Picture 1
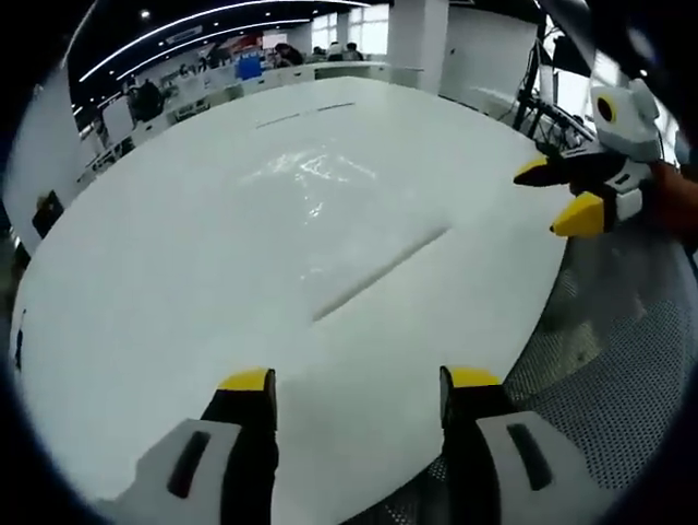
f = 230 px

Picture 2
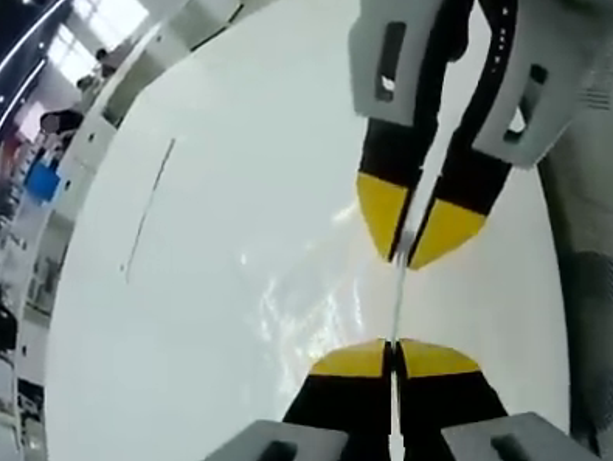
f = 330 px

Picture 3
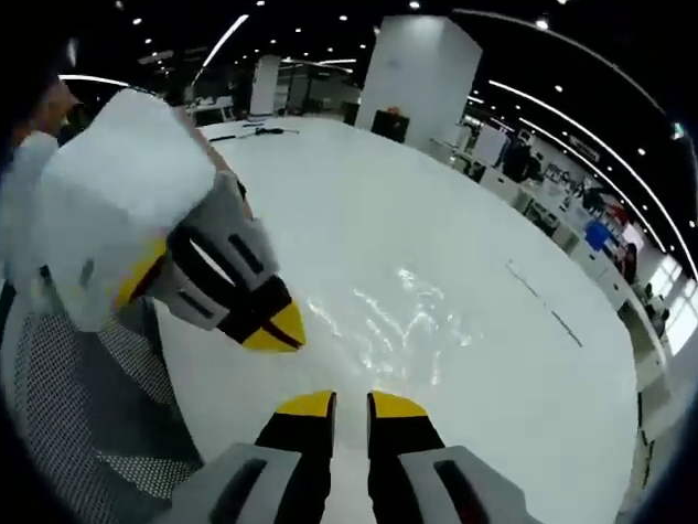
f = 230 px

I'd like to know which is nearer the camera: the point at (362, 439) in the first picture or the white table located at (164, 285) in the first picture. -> the point at (362, 439) in the first picture
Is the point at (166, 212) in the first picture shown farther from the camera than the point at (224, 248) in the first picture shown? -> yes
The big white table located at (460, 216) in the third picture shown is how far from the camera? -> 55.6 centimeters
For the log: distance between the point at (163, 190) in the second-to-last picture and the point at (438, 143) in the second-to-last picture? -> 45.7 centimeters
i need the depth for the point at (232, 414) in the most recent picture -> 14.8 centimeters
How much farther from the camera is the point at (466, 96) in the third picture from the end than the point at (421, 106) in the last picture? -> 132.6 centimeters
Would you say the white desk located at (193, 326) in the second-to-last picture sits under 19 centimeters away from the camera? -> no
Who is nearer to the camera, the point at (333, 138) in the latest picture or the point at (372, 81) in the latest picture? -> the point at (333, 138) in the latest picture
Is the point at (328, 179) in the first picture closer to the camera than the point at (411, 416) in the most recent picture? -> no
